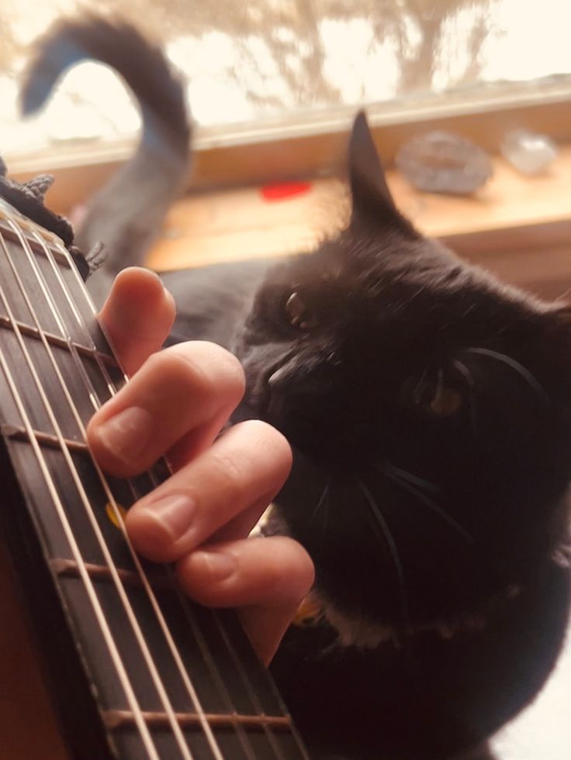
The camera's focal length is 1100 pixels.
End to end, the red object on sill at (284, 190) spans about 35 millimeters.
